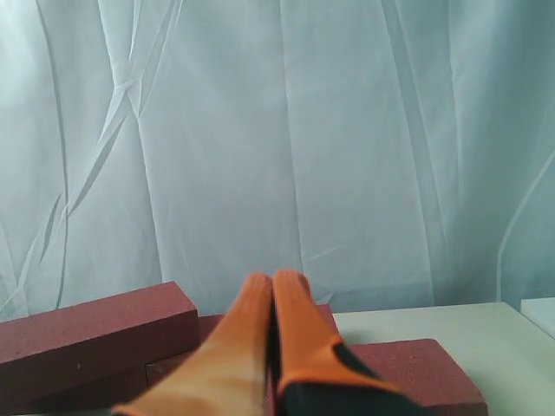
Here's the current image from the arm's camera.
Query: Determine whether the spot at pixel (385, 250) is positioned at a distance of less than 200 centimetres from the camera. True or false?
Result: True.
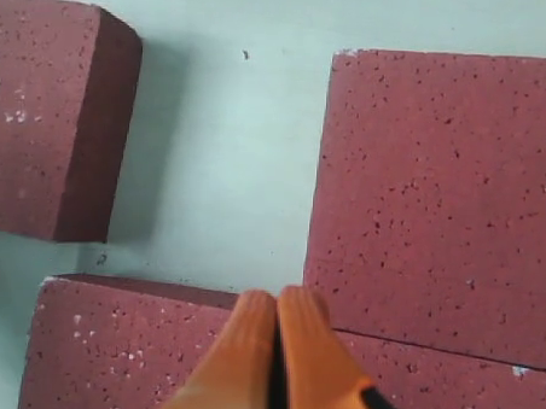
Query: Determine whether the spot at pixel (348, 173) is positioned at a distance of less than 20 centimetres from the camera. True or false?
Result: False.
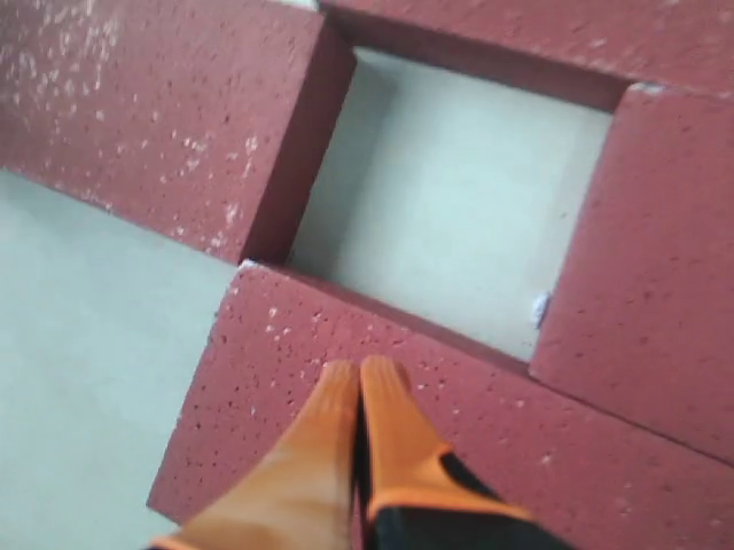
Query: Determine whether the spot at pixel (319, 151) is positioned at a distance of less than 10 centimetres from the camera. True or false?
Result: False.
